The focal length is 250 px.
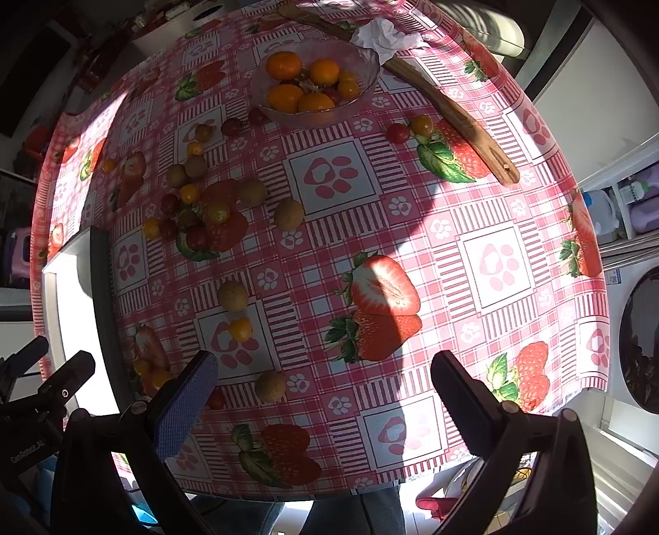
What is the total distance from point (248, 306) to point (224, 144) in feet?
0.582

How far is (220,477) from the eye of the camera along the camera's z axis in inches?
8.22

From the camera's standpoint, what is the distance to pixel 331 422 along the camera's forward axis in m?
0.201

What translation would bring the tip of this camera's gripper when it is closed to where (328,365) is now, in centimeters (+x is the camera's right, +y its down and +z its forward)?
(0.3, 3.5, 7.6)

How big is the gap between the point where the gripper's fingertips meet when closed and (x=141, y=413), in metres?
0.093

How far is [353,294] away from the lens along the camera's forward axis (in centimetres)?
20.6

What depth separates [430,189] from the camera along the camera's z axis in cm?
20.4

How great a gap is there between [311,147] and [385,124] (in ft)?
0.262

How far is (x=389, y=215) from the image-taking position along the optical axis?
0.207 m

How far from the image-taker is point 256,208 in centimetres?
22.3

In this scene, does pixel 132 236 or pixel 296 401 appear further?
pixel 132 236

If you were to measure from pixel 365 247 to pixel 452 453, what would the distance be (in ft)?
0.713

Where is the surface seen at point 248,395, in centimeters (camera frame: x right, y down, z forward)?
(-7.0, 10.6, 21.2)

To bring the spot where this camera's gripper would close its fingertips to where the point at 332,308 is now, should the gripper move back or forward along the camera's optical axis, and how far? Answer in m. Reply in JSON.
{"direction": "forward", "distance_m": 0.079}

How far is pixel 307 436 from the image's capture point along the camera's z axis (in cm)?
20.3

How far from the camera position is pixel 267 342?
8.39 inches

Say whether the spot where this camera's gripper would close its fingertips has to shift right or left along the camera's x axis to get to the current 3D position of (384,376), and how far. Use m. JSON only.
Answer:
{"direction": "right", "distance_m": 0.050}

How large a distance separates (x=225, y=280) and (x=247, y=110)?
0.643ft

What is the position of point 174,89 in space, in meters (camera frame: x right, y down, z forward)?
(-0.233, -0.300, 0.259)

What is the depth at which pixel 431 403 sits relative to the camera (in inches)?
7.51

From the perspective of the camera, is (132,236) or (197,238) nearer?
(197,238)

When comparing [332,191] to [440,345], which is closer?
[440,345]

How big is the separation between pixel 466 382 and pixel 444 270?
141 millimetres

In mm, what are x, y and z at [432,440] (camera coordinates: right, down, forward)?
(102, 148, 187)

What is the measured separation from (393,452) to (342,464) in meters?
0.049
